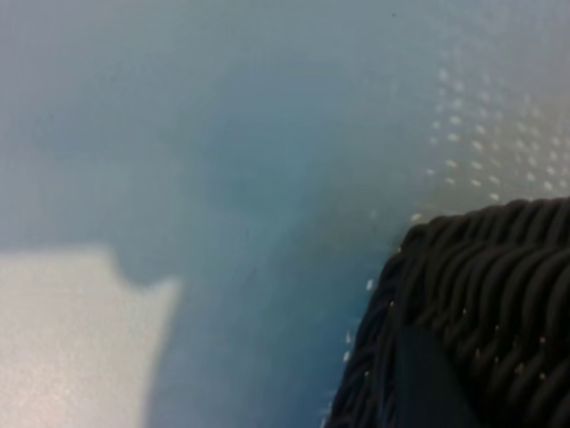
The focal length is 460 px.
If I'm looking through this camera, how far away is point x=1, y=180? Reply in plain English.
By my estimate, point x=1, y=180 is 8.7 centimeters from the camera.
